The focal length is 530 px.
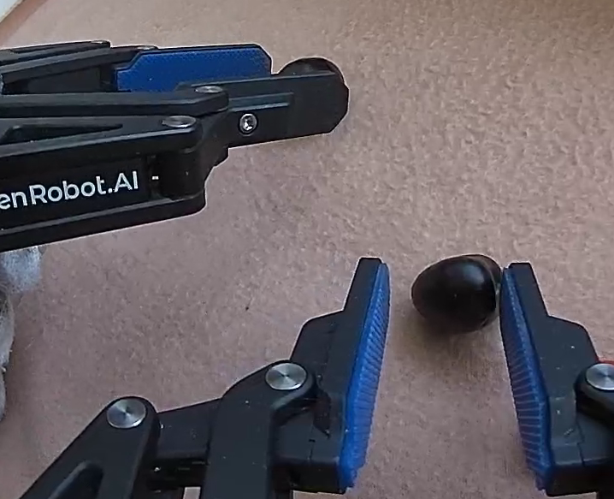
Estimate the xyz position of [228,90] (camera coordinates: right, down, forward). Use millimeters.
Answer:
(-22, -41, 136)

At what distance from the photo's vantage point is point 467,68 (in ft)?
0.574

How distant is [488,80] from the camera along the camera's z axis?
0.558 ft

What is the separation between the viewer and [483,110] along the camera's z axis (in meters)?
0.165

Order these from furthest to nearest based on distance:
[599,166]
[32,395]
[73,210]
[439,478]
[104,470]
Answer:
[32,395], [599,166], [439,478], [73,210], [104,470]

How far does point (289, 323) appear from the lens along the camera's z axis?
0.501 feet

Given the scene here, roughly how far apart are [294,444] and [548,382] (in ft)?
0.133

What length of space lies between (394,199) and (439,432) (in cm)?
7.3

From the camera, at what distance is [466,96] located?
0.170m

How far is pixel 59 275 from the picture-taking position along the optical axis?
18.7 centimetres

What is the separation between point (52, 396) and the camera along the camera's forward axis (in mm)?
164

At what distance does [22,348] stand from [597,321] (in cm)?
19.2

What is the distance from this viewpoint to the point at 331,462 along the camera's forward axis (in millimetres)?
71

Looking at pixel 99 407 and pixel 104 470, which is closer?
pixel 104 470

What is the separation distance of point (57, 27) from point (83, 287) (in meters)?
0.193

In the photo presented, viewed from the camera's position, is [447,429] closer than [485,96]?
Yes

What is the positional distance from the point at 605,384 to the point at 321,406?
0.146 feet

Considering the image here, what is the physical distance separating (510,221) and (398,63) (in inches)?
3.09

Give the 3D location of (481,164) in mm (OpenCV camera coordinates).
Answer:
(54, -26, 157)

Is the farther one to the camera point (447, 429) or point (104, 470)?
point (447, 429)

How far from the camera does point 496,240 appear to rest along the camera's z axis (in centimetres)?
14.4

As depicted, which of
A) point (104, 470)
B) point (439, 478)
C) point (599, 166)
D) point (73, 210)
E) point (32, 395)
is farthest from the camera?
point (32, 395)

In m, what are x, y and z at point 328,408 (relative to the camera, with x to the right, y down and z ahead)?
(0.002, 0.025, 0.080)
